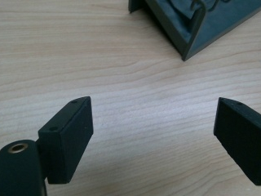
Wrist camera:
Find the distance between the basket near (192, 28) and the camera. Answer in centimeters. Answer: It's 16.7 cm away.
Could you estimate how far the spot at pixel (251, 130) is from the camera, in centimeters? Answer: 7.0 cm from the camera.
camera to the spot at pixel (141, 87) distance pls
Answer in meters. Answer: The camera is 0.164 m from the spot at pixel (141, 87).
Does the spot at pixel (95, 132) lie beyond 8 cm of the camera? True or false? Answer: True.
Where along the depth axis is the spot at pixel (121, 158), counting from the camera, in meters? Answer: The depth is 0.133 m.
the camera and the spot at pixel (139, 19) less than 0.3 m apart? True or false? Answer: True.
